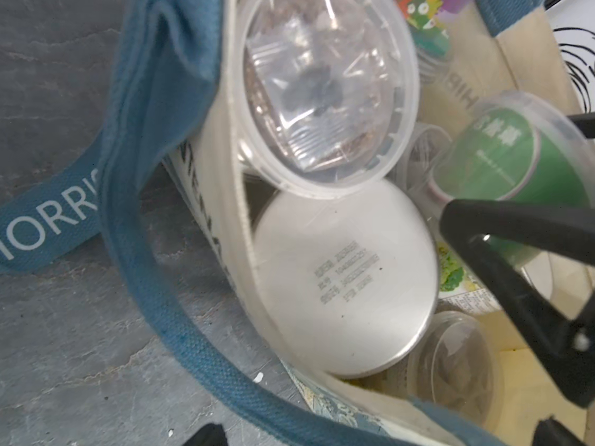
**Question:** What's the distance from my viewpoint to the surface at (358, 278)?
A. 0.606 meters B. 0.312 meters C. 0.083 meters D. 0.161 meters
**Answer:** D

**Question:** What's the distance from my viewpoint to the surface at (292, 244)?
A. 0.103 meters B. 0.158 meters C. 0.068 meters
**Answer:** B

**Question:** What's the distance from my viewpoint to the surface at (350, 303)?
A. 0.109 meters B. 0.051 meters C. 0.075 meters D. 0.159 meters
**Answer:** D

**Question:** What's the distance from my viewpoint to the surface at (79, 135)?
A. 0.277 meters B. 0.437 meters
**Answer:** A

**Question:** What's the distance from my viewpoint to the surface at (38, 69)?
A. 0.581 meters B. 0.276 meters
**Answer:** B

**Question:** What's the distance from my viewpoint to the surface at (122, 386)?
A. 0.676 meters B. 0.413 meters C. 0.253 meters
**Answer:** C

